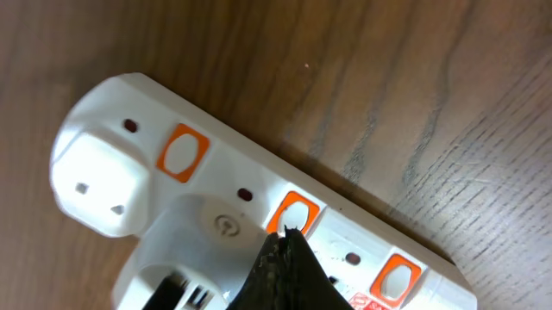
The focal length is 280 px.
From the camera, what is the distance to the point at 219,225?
94mm

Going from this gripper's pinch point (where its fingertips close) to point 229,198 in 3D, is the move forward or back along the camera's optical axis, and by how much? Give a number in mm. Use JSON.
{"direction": "forward", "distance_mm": 22}

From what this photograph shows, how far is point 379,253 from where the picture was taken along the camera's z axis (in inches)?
4.76

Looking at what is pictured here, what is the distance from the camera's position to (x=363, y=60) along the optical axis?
11.3 centimetres

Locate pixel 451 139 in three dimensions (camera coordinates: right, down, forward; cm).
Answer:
(7.7, -0.6, 11.9)

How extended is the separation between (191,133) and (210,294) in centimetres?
6.1

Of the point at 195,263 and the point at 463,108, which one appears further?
the point at 463,108

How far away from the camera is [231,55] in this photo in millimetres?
121

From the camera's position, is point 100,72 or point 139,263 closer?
point 139,263

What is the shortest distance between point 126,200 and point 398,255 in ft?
0.40

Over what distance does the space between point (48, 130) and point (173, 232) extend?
11.5 centimetres

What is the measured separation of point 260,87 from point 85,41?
8.5 centimetres

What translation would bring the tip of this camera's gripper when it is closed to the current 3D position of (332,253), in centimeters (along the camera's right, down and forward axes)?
(2.6, 0.8, 2.6)

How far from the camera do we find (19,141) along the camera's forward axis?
15.6cm

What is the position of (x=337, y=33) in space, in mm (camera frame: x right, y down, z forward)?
(26, -48, 111)

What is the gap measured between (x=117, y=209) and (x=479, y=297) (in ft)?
0.61

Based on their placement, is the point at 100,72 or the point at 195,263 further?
the point at 100,72

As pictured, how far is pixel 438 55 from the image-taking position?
0.11 m

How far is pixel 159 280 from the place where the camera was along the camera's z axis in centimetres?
9.1

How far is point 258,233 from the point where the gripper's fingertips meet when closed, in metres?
0.009

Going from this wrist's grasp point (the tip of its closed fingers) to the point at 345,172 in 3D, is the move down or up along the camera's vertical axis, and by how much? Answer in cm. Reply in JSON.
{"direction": "up", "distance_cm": 2.6}

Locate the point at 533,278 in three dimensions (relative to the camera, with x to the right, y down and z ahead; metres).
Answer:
(0.129, 0.062, 0.138)

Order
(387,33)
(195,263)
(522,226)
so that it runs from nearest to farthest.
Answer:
1. (195,263)
2. (387,33)
3. (522,226)

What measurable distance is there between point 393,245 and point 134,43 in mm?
147

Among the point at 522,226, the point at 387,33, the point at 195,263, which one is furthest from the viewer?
the point at 522,226

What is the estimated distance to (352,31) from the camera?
4.34 inches

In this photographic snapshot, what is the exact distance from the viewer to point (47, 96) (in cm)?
14.3
